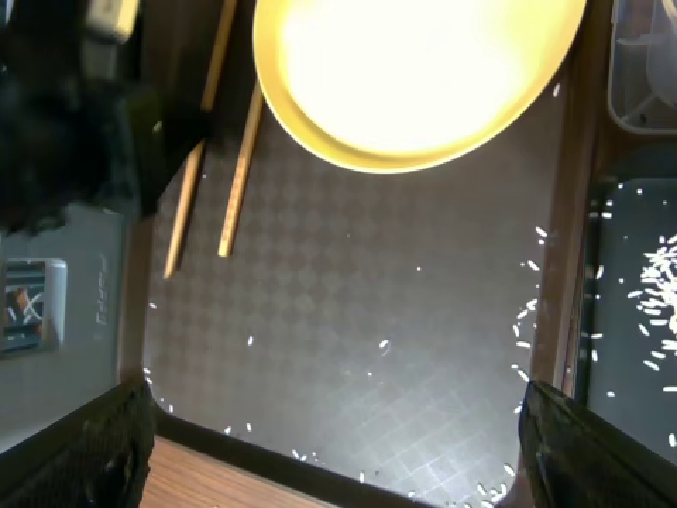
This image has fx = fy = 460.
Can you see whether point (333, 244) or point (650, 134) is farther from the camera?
Point (333, 244)

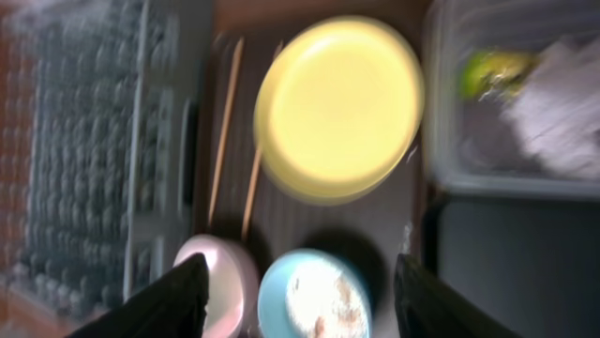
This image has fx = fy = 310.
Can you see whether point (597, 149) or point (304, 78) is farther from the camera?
Point (304, 78)

